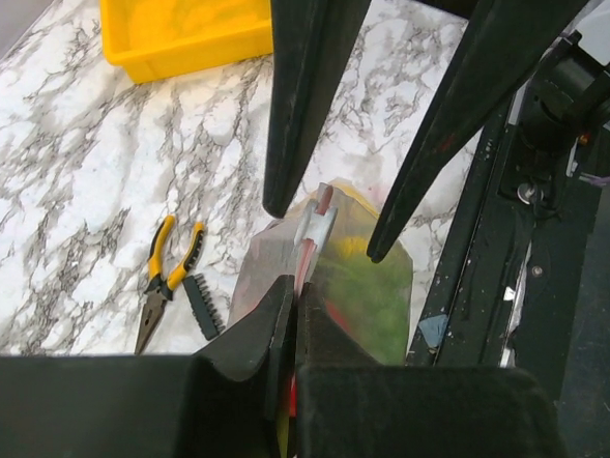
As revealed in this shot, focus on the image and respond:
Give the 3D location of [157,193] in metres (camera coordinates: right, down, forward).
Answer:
(-0.187, -0.045, 0.521)

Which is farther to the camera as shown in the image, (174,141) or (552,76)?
(174,141)

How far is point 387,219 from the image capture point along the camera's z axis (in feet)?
0.334

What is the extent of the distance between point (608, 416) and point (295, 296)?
1.429ft

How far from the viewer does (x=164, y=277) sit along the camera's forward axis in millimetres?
473

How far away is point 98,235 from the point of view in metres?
0.502

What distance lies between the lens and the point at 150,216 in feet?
1.667

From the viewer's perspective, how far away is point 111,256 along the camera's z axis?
1.606 ft

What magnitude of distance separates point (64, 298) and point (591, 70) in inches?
24.01

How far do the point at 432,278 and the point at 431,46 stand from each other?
0.355 meters

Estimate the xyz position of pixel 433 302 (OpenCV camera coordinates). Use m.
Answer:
(0.145, 0.082, 0.451)

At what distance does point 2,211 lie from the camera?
1.719 ft

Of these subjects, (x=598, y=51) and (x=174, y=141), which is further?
(x=174, y=141)

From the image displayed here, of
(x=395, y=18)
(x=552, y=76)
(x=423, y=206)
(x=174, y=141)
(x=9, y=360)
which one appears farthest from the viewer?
(x=395, y=18)

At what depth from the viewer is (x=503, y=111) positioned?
544mm

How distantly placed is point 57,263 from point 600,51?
0.623 meters

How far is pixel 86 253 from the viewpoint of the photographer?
49.3cm

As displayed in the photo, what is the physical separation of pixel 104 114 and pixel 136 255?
0.228m

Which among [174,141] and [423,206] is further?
[174,141]

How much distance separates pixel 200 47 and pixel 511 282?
19.44 inches

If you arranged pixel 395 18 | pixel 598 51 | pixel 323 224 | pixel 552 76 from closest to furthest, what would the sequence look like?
pixel 323 224, pixel 598 51, pixel 552 76, pixel 395 18

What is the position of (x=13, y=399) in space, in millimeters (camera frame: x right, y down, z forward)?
(-22, 13, 31)

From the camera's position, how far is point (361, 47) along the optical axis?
1.974 ft
